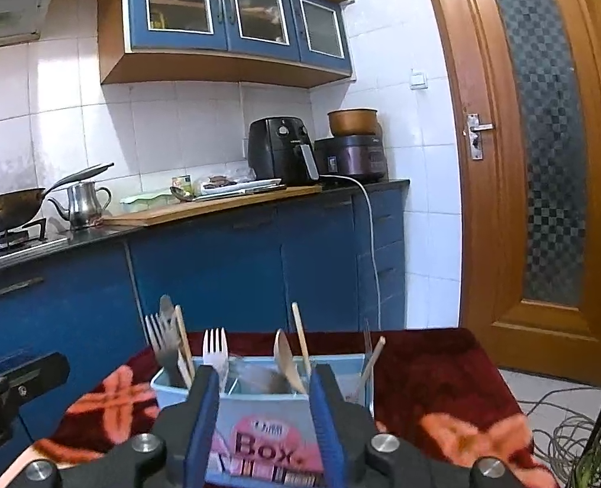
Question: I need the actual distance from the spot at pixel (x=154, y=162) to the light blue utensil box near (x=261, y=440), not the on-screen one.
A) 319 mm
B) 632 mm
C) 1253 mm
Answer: C)

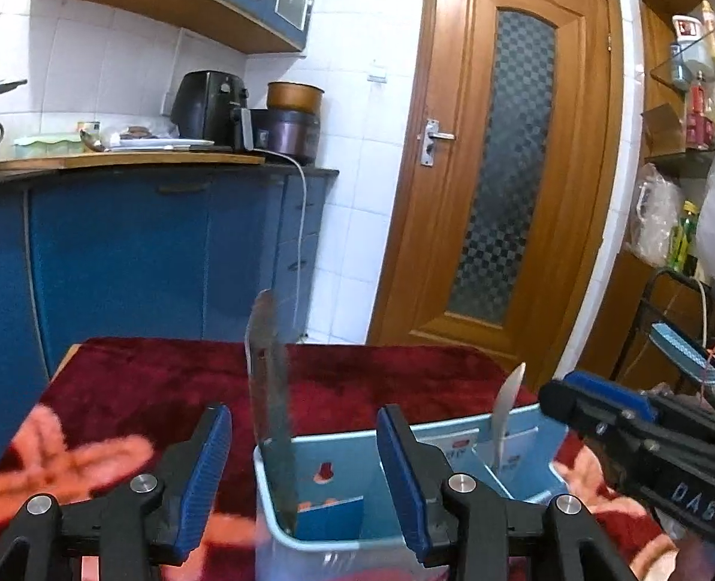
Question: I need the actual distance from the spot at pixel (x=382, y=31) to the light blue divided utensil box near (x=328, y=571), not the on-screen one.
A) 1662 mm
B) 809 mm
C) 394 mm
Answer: A)

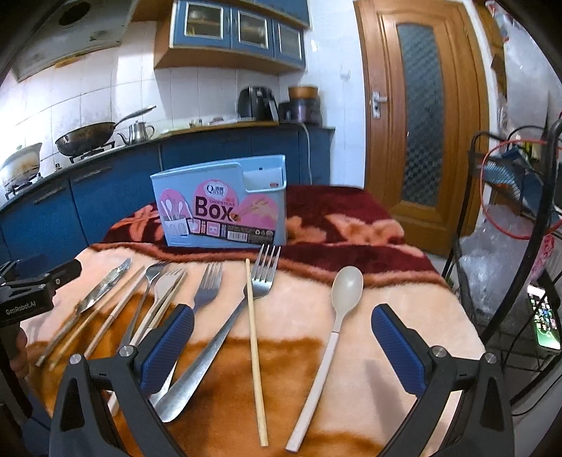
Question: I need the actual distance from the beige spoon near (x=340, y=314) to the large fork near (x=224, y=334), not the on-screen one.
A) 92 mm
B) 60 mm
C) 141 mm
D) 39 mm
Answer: A)

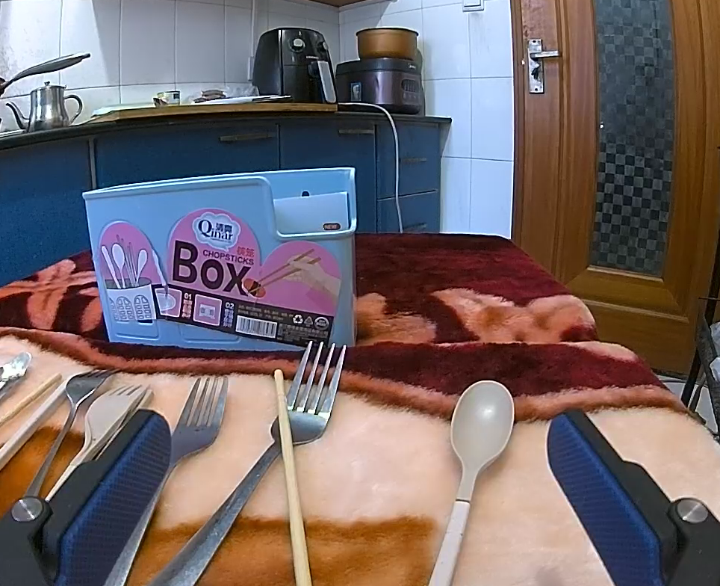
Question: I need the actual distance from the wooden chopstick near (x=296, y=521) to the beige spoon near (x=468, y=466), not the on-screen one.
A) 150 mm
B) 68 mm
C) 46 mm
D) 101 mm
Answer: B)

